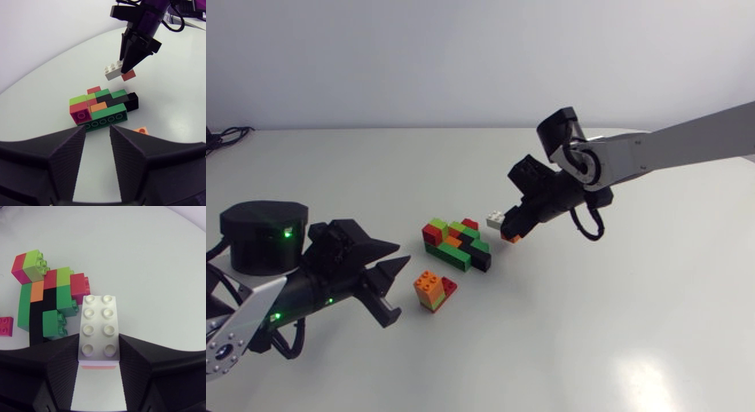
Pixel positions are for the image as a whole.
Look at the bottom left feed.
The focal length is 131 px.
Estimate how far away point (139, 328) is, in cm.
17.0
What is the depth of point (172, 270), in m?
0.210
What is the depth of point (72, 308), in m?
0.156
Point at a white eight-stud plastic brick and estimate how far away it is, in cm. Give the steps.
Position in the image: (99, 326)
Edges: (79, 330), (118, 330)
Span in pixels = 118 - 79 = 39 px
Actual span ~ 3.2 cm
Distance from the camera = focal length * actual span / span in pixels = 131 * 3.2 / 39 = 10.7 cm
